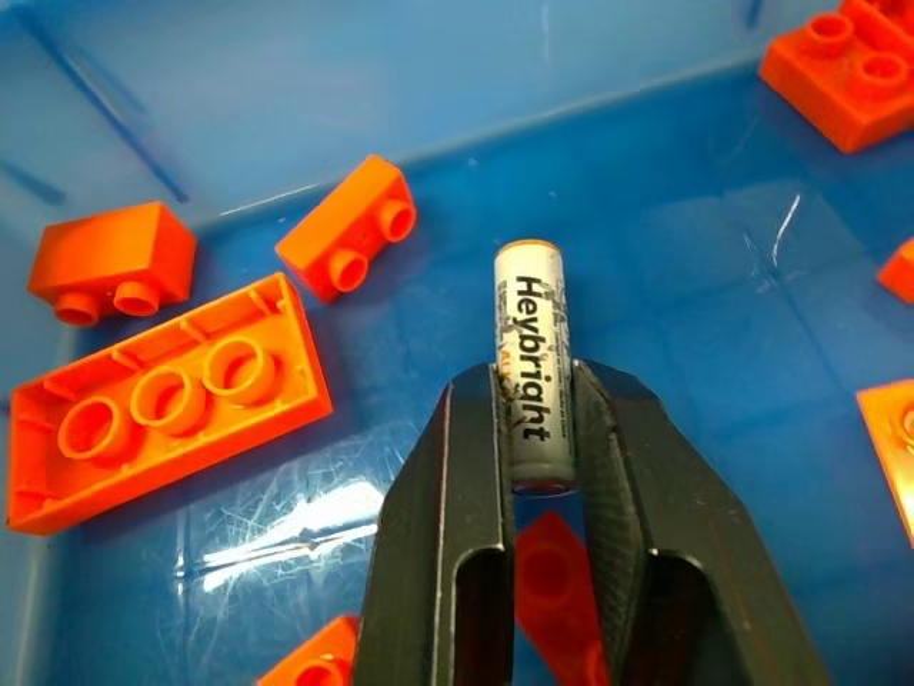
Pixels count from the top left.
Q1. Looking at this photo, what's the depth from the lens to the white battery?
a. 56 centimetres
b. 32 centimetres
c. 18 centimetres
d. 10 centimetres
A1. d

